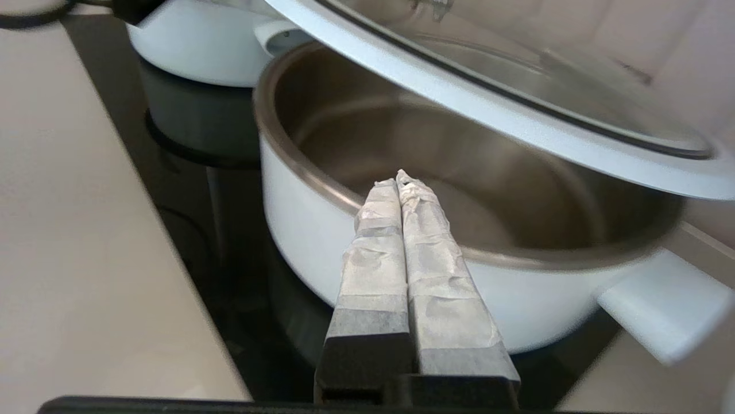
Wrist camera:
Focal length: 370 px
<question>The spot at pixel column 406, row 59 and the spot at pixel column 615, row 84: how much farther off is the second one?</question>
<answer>From the viewpoint, the spot at pixel column 615, row 84 is farther than the spot at pixel column 406, row 59 by approximately 198 mm.</answer>
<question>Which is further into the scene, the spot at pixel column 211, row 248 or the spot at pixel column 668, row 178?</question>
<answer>Between the spot at pixel column 211, row 248 and the spot at pixel column 668, row 178, the one lying at greater depth is the spot at pixel column 211, row 248.</answer>
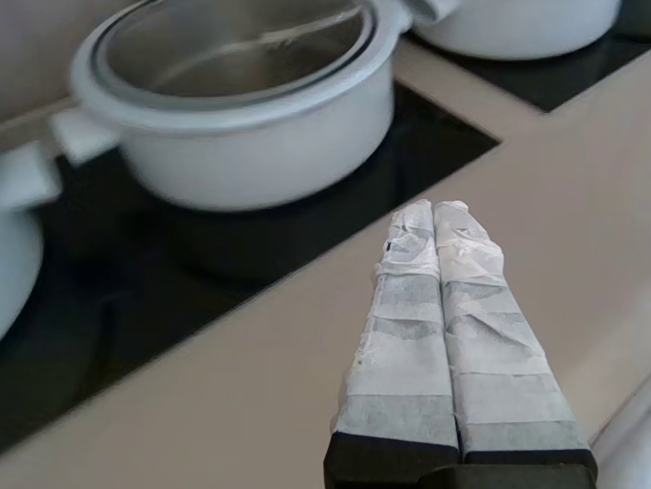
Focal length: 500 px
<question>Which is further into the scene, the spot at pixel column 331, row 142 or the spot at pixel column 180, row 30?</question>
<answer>Between the spot at pixel column 331, row 142 and the spot at pixel column 180, row 30, the one lying at greater depth is the spot at pixel column 180, row 30.</answer>
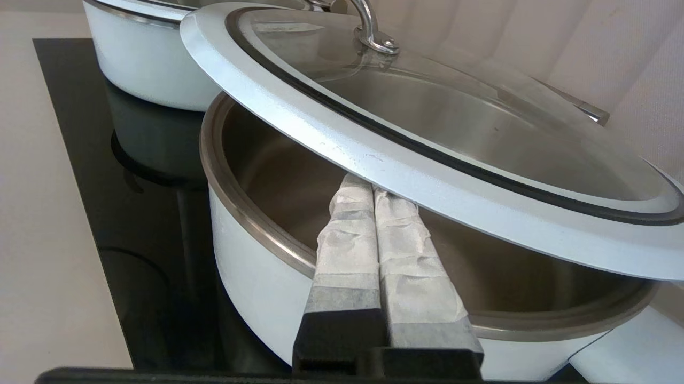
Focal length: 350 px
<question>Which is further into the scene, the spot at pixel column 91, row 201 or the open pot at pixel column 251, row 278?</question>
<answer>Between the spot at pixel column 91, row 201 and the open pot at pixel column 251, row 278, the one lying at greater depth is the spot at pixel column 91, row 201.</answer>
